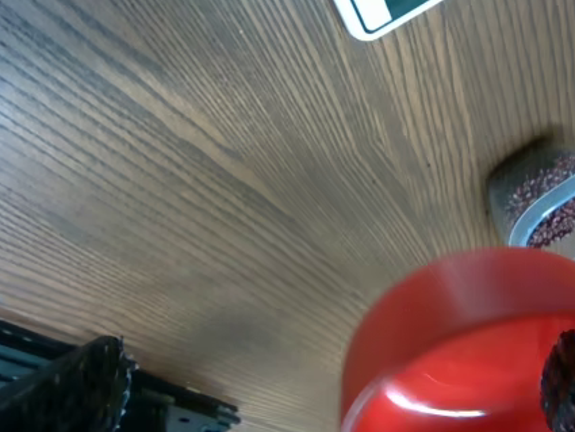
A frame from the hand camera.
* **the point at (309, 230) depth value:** 37cm
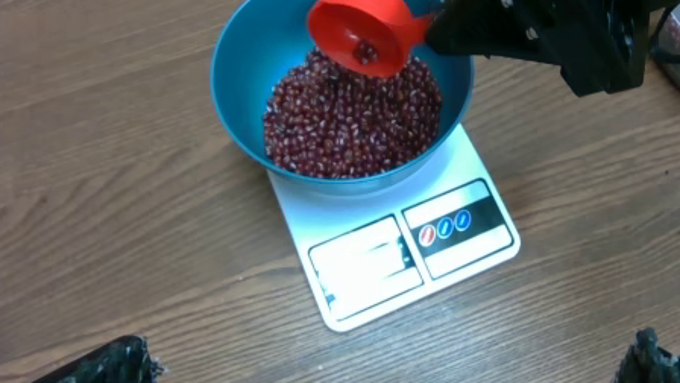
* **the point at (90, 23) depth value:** 48cm
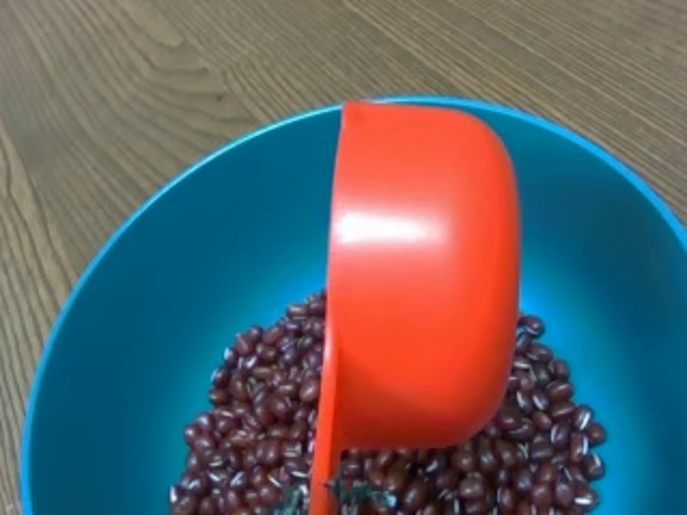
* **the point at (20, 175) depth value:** 40cm
